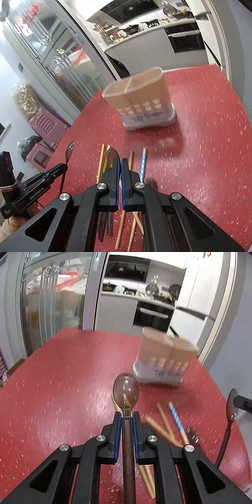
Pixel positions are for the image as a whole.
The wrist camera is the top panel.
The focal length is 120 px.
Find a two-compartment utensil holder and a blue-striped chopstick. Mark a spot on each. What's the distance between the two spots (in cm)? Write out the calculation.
Two-compartment utensil holder: at (141, 93), depth ≈ 24.0 cm
Blue-striped chopstick: at (143, 160), depth ≈ 25.7 cm
Offset across the image ≈ 14.7 cm
Depth offset = 25.7 − 24.0 = 1.7 cm
Distance = √(offset across the image² + depth offset²) = √(14.7² + 1.7²) = 14.8 cm
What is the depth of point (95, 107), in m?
0.63
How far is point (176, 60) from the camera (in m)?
1.50
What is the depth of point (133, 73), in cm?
214.2
